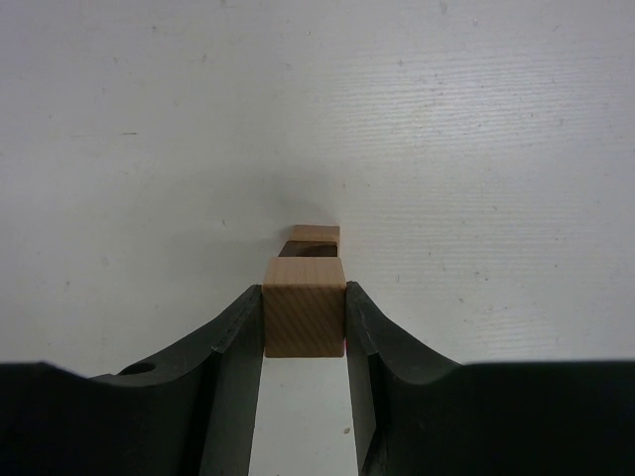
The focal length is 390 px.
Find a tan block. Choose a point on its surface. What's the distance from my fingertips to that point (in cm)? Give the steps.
Where the fingertips would meet: at (305, 291), depth ≈ 14.9 cm
Tan block: at (303, 288), depth ≈ 14.0 cm
Ahead = object depth - fingertip depth = 14.0 - 14.9 = -0.9 cm
Right of the fingertips ≈ -0.1 cm
Down from the fingertips ≈ -0.2 cm
Straight-line distance = √(ahead² + right² + down²) = √((-0.9)² + (-0.1)² + (-0.2)²) = 0.9 cm
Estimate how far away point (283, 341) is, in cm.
14.4
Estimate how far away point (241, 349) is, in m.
0.101
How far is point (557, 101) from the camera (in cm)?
23.3
